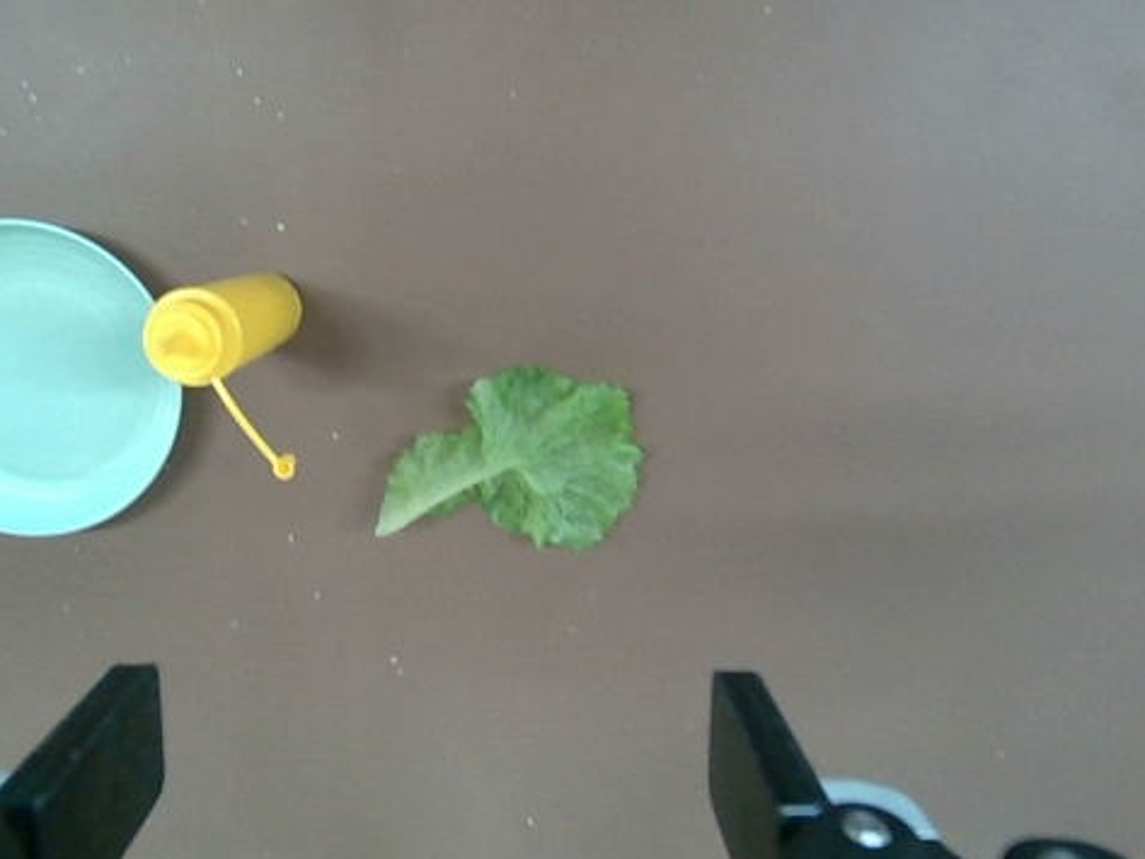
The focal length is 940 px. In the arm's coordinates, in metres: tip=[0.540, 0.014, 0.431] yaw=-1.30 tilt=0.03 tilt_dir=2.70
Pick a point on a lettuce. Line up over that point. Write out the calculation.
Lettuce: pixel (531, 458)
Going straight down, the gripper lands at: (495, 354)
Gap right in the image ≈ 0.022 m
Gap up in the image ≈ -0.062 m
Image right, in the arm's axes = (cos(yaw), sin(yaw)) = (cos(-1.30), sin(-1.30)) = (0.267, -0.964)
Image up, in the arm's axes = (-sin(yaw), cos(yaw)) = (0.964, 0.267)
Move = gap right × image right + gap up × image up = 0.022 × (0.267, -0.964) + (-0.062) × (0.964, 0.267) = (-0.054, -0.038) m
New position = tip + move = (0.540, 0.014) + (-0.054, -0.038) = (0.486, -0.024) m
Length of the move = √((-0.054)² + (-0.038)²) = 0.066 m
Lined up before moving (within 0.02 m)? 0.066 ≥ 0.02, so no
